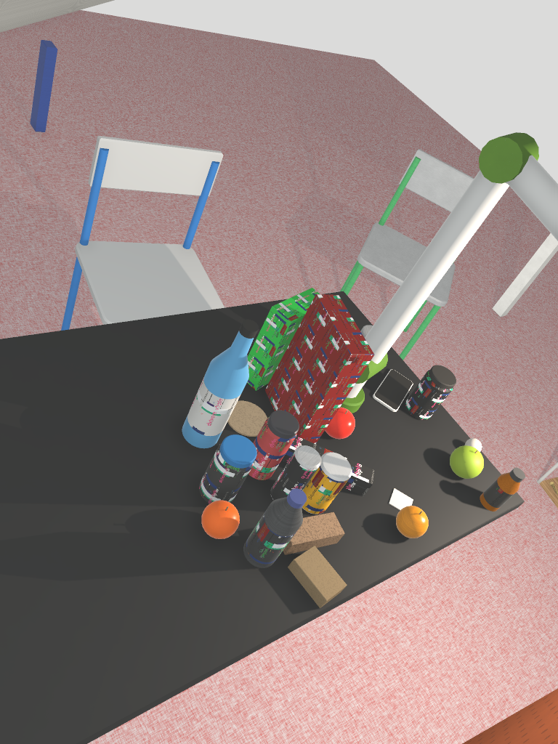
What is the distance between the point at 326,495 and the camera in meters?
1.247

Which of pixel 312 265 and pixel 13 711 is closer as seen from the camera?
pixel 13 711

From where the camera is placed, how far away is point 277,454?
124.4 cm

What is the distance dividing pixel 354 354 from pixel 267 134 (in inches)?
144.66

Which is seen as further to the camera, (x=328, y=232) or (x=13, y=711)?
(x=328, y=232)

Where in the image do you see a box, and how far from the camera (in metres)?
[317, 576], 1.163 metres

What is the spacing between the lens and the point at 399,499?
1.405 metres

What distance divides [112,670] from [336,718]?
3.892ft

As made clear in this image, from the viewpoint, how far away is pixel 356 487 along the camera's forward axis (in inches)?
53.69

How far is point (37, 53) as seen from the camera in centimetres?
409.0

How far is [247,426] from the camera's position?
1.384 m

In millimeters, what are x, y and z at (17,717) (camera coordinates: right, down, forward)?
(-346, 456, 875)

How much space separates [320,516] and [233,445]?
23.2 cm

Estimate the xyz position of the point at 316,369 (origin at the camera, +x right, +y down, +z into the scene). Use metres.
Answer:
(0.074, -0.005, 1.305)

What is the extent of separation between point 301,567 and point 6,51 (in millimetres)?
3956

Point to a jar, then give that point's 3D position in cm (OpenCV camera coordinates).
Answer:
(430, 392), at (35.6, 4.9, 155.5)

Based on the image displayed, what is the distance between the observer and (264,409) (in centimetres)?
144.5

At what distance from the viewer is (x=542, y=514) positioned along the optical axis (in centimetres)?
286.6

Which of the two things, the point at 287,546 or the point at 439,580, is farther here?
the point at 439,580
